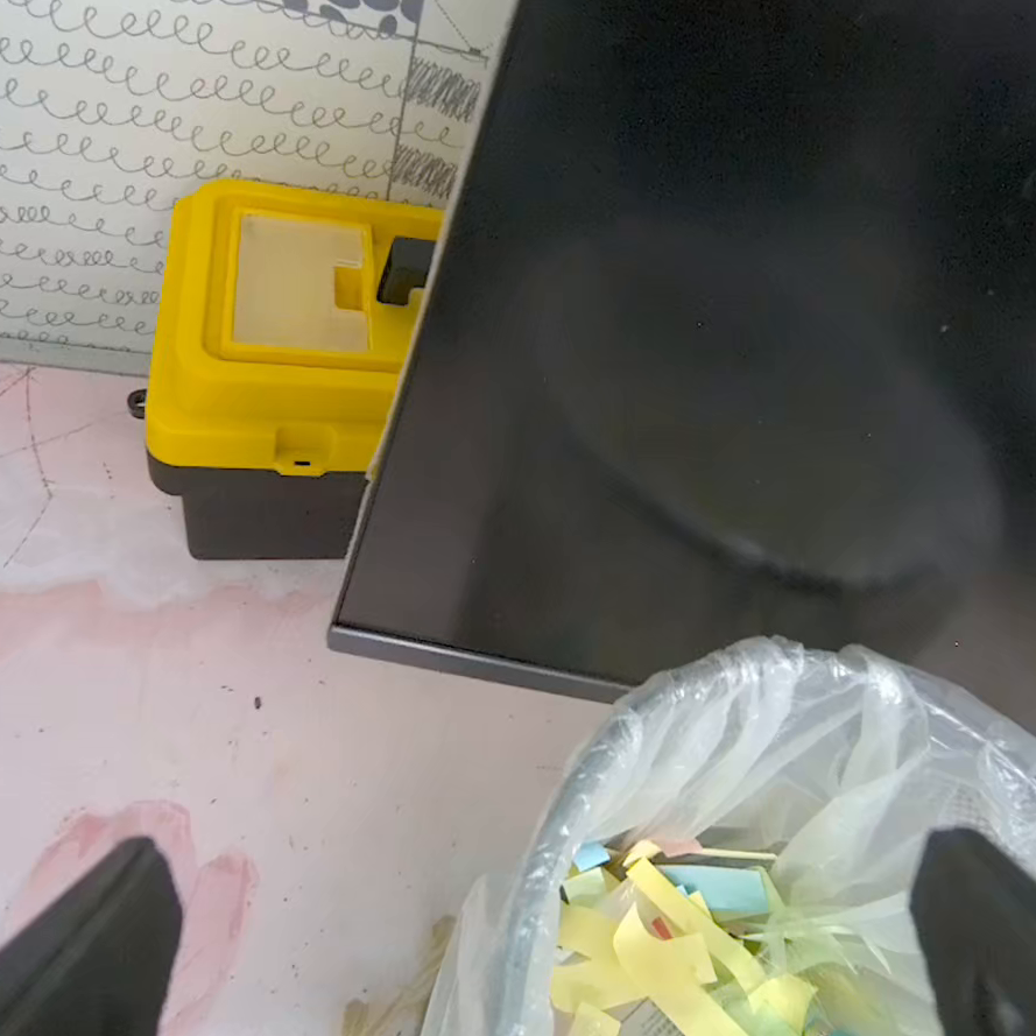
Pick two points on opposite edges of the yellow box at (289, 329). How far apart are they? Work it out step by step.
Physical span ≈ 16.1 cm
Endpoints: (268, 468), (310, 192)
Apparent span = √((310 - 268)² + (468 - 192)²) = 279 px
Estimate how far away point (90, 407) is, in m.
0.55
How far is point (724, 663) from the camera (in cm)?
26.3
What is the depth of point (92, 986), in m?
0.08
